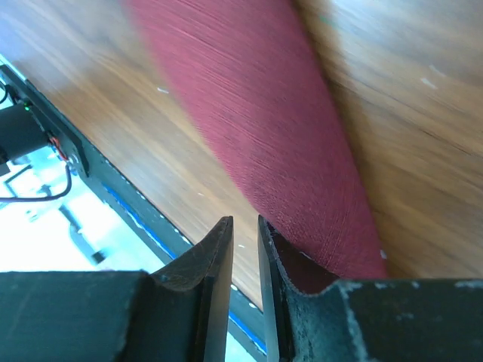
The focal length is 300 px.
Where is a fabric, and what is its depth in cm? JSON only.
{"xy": [235, 58], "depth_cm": 10.3}
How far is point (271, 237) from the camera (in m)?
0.109
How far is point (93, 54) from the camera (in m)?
0.220
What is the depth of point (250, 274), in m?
0.241
